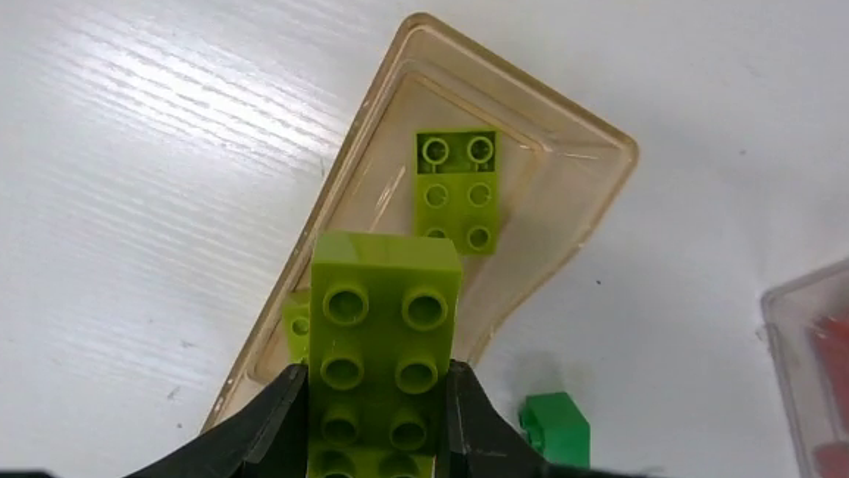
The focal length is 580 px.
Question: Should the photographer's focus distance for the long green lego at (x=384, y=289) be set farther or nearer compared with that for the yellow-green lego at (x=295, y=311)?
Answer: nearer

Question: With view-space z negative in front of the camera, would the yellow-green lego at (x=295, y=311) or the long green lego at (x=384, y=289) have a z of greater magnitude? Answer the yellow-green lego at (x=295, y=311) or the long green lego at (x=384, y=289).
Answer: the yellow-green lego

